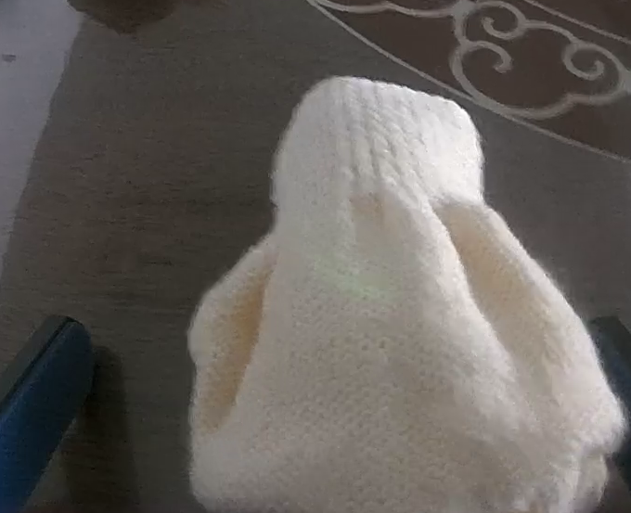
**I need the depth offset of the surface at (186, 19) relative to the cream knit sock @ (391, 352), please.**
8.8 centimeters, approximately.

